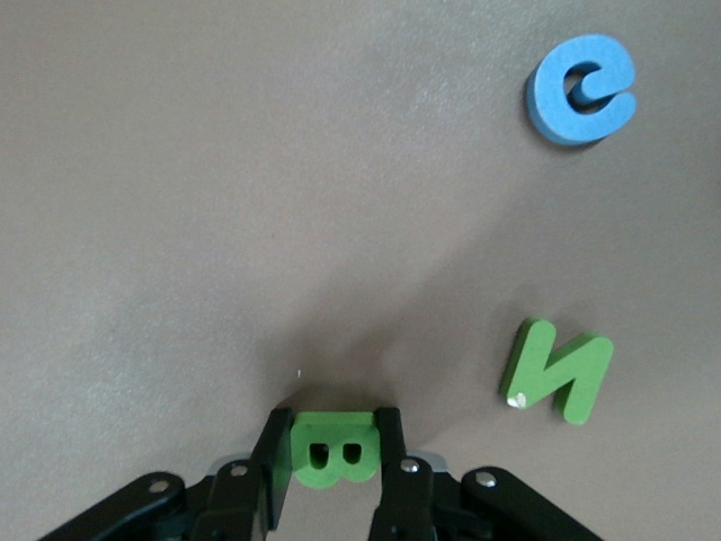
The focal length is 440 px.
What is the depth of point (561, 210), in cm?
14.7
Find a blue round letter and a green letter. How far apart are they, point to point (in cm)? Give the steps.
Blue round letter: pixel (594, 55), depth ≈ 13.3 cm
Green letter: pixel (571, 371), depth ≈ 14.6 cm
Offset across the image ≈ 10.0 cm
Depth offset = 14.6 - 13.3 = 1.3 cm
Distance = √(offset across the image² + depth offset²) = √(10.0² + 1.3²) = 10.1 cm
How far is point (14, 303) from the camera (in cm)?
15.4
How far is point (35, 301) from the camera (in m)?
0.153
